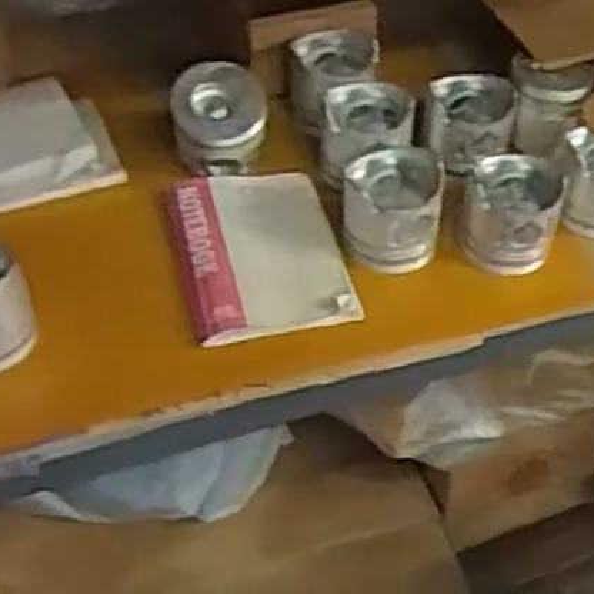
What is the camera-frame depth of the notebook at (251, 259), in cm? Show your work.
Edge pixels: (177, 267), (335, 239)
Physical size across the view ≈ 15.1 cm
Apparent size = √((335 − 177)² + (267 − 239)²) = 160 px
Focal length ≈ 1110 px
Depth = focal length × physical size ÷ apparent size = 1110 × 15.1 ÷ 160 = 104.8 cm
